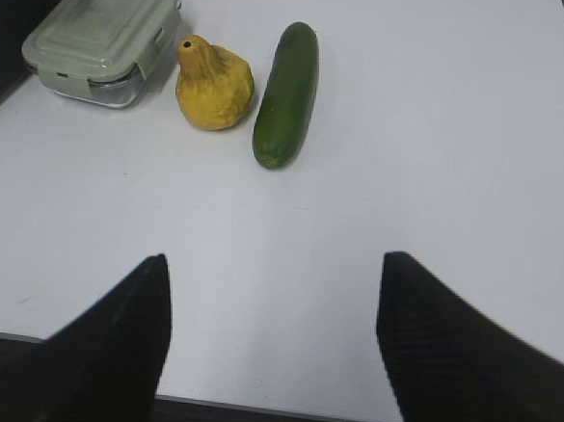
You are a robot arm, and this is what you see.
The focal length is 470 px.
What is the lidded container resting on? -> The lidded container is resting on a white tabletop.
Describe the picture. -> A pale-green-lidded container, a yellow pear-shaped item and a dark green cucumber sit near the far edge of a white table, with two dark gripper fingers in the foreground.
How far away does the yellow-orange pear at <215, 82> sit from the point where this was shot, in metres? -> 0.380 metres
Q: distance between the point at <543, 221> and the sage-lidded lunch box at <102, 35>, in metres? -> 0.396 metres
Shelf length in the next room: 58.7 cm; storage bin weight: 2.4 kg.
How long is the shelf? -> 58.7 cm
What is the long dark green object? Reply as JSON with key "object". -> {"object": "cucumber"}
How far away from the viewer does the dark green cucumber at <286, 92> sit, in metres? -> 0.397 metres
